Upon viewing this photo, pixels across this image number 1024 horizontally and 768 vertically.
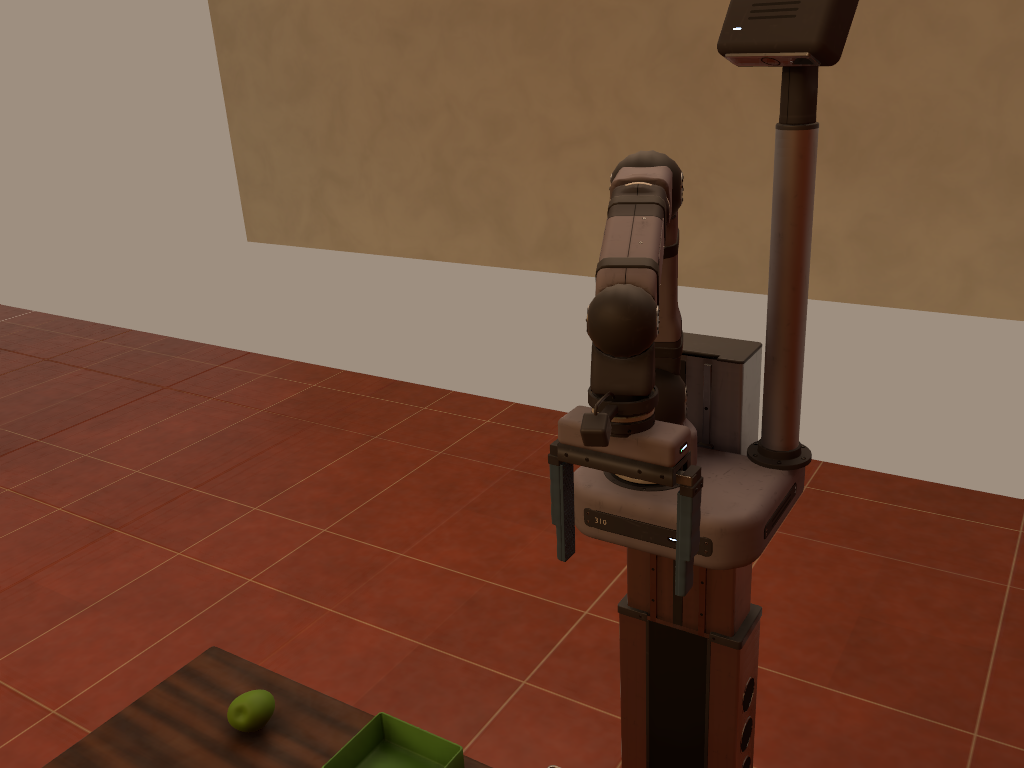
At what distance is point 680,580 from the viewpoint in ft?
3.085

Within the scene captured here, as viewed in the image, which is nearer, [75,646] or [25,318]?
[75,646]

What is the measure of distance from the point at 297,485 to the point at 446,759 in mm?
2628

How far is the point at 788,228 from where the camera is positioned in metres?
1.181

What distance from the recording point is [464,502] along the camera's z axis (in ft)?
11.502

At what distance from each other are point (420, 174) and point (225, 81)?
82.08 inches

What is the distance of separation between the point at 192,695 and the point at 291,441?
109.99 inches

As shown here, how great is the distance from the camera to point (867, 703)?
238.4 centimetres

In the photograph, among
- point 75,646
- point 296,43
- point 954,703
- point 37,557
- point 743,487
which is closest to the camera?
point 743,487

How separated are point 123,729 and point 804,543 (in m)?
2.359

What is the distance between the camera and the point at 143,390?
4.833 meters

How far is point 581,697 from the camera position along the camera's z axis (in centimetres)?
246.6

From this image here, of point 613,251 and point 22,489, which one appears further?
point 22,489

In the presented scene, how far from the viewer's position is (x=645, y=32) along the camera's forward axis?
5.638 meters

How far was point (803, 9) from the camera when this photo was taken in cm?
104.3

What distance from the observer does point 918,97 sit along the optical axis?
4.962 metres

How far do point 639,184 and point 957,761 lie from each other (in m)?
1.864

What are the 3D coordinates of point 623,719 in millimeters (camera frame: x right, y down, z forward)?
(200, 602, 1652)

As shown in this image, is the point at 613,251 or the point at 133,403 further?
the point at 133,403

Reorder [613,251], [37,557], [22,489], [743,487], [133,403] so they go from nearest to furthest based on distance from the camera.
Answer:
[613,251], [743,487], [37,557], [22,489], [133,403]

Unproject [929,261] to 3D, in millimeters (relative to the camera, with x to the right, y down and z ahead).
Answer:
(2363, -693, 5214)

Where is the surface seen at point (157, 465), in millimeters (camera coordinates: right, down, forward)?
(-1527, 351, 3967)

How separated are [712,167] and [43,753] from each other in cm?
472.2
